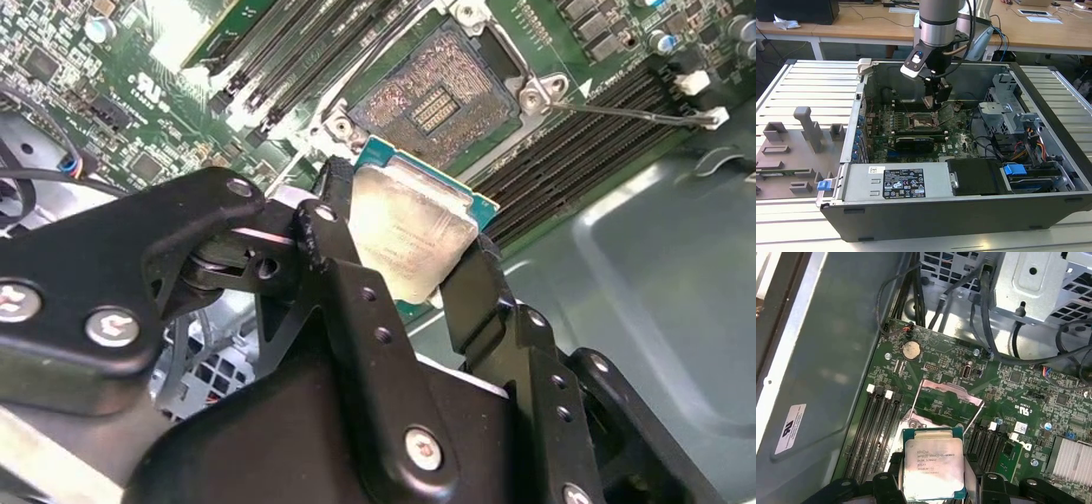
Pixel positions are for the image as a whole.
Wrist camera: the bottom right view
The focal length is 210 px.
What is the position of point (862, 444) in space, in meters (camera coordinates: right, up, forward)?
(-0.067, -0.071, 0.231)

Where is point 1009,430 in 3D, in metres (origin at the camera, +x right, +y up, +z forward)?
(0.099, -0.056, 0.235)

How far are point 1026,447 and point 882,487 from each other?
0.639 ft

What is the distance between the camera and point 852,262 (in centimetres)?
12.7

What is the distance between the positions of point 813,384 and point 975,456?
0.119 meters

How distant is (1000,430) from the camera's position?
21.6cm

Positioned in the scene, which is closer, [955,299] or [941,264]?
[941,264]

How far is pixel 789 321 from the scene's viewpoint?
0.294ft

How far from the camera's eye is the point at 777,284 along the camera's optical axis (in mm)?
89

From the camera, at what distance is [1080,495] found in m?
0.231

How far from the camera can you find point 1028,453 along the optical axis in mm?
234

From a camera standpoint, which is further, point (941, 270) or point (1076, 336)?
point (1076, 336)

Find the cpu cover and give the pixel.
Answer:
(948, 390)

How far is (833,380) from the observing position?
6.40 inches

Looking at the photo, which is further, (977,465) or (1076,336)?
(1076,336)

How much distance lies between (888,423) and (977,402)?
0.332 ft

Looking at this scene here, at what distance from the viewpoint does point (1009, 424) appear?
0.236m

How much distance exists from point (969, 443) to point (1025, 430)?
0.065 meters
